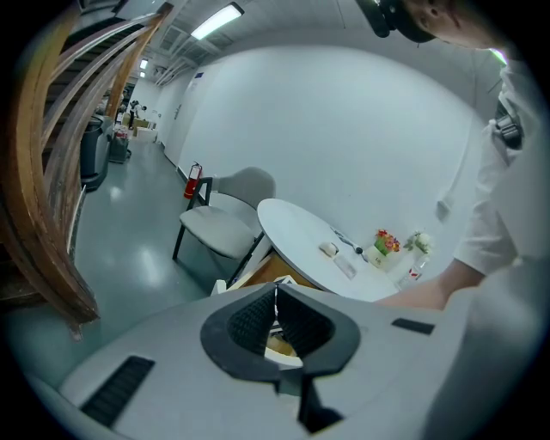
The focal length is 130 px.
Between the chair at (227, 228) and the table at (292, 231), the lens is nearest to the table.
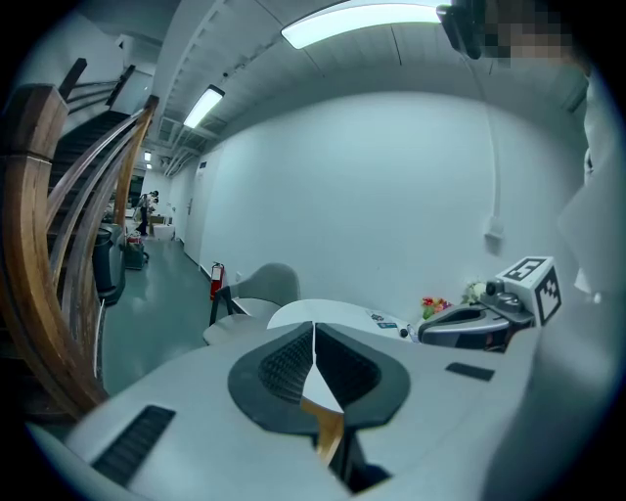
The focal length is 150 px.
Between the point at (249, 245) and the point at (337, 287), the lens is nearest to the point at (337, 287).
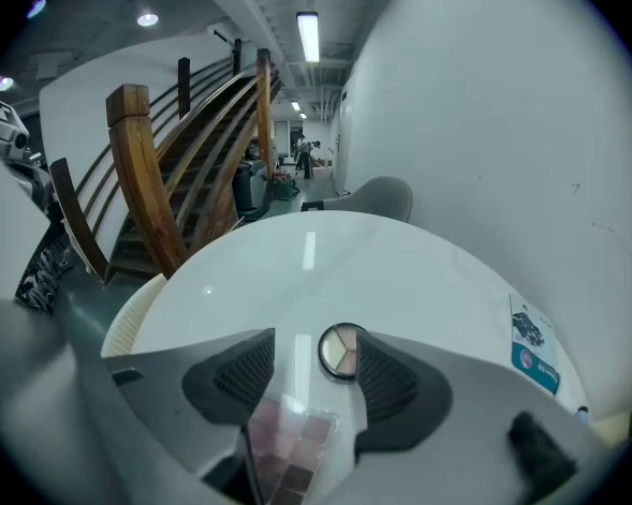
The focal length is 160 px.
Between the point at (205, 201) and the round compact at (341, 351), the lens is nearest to the round compact at (341, 351).
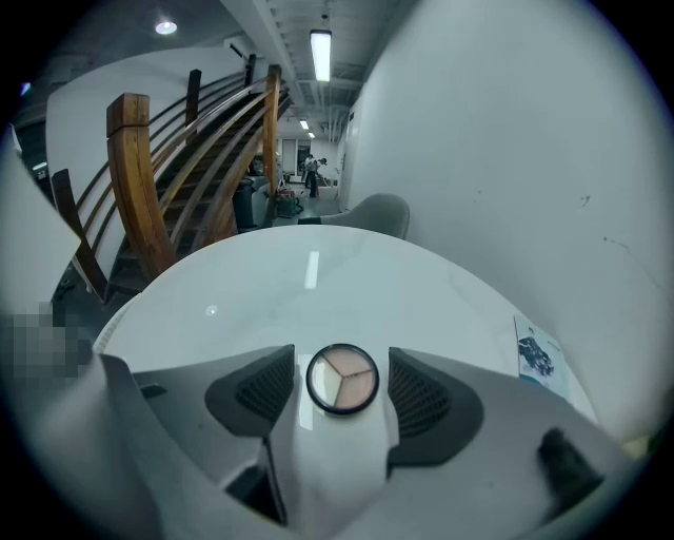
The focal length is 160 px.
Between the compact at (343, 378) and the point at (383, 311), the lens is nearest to the compact at (343, 378).
